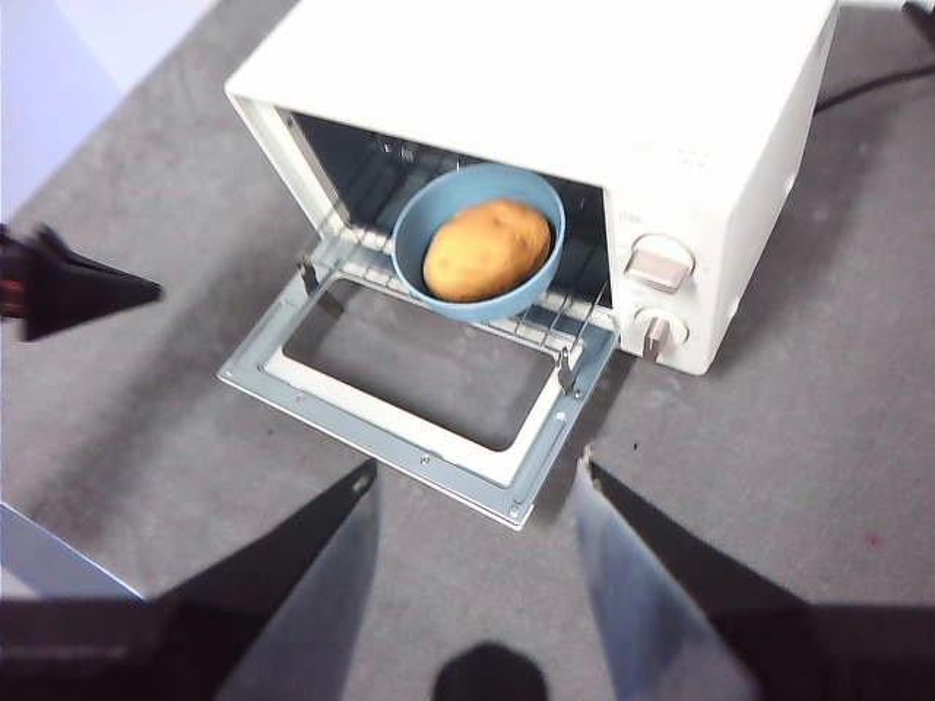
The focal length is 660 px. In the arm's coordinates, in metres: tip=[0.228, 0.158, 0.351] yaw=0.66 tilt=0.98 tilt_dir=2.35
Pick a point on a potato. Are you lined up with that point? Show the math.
Potato: at (488, 249)
Spot straight below the gripper: (567, 695)
Offset right in the picture: about -0.026 m
Offset up in the picture: about 0.243 m
Picture right, in the arm's axes = (cos(yaw), sin(yaw)) = (cos(0.66), sin(0.66)) = (0.790, 0.613)
Picture up, in the arm's axes = (-sin(yaw), cos(yaw)) = (-0.613, 0.790)
Move = offset right * picture right + offset up * picture up = -0.026 * (0.790, 0.613) + 0.243 * (-0.613, 0.790) = (-0.169, 0.176) m
Goal = tip + move = (0.228, 0.158) + (-0.169, 0.176) = (0.059, 0.334) m
Length of the move = sqrt((-0.169)^2 + 0.176^2) = 0.244 m
Lined up (within 0.02 m)? 0.244 >= 0.02, so no
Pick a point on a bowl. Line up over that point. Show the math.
Bowl: at (412, 240)
Spot straight below the gripper: (567, 695)
Offset right in the picture: about -0.085 m
Offset up in the picture: about 0.277 m
Picture right, in the arm's axes = (cos(yaw), sin(yaw)) = (cos(0.66), sin(0.66)) = (0.790, 0.613)
Picture up, in the arm's axes = (-sin(yaw), cos(yaw)) = (-0.613, 0.790)
Move = offset right * picture right + offset up * picture up = -0.085 * (0.790, 0.613) + 0.277 * (-0.613, 0.790) = (-0.237, 0.167) m
Goal = tip + move = (0.228, 0.158) + (-0.237, 0.167) = (-0.009, 0.325) m
Length of the move = sqrt((-0.237)^2 + 0.167^2) = 0.290 m
Lined up before the move (within 0.02 m)? 0.290 >= 0.02, so no
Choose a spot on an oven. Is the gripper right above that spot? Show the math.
Oven: at (585, 73)
Spot straight below the gripper: (567, 695)
Offset right in the picture: about 0.043 m
Offset up in the picture: about 0.303 m
Picture right, in the arm's axes = (cos(yaw), sin(yaw)) = (cos(0.66), sin(0.66)) = (0.790, 0.613)
Picture up, in the arm's axes = (-sin(yaw), cos(yaw)) = (-0.613, 0.790)
Move = offset right * picture right + offset up * picture up = 0.043 * (0.790, 0.613) + 0.303 * (-0.613, 0.790) = (-0.152, 0.266) m
Goal = tip + move = (0.228, 0.158) + (-0.152, 0.266) = (0.076, 0.424) m
Length of the move = sqrt((-0.152)^2 + 0.266^2) = 0.306 m
Lined up (within 0.02 m)? 0.306 >= 0.02, so no
